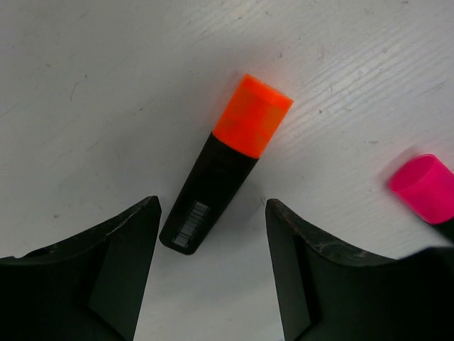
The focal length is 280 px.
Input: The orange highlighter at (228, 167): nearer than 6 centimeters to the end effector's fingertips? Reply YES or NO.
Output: YES
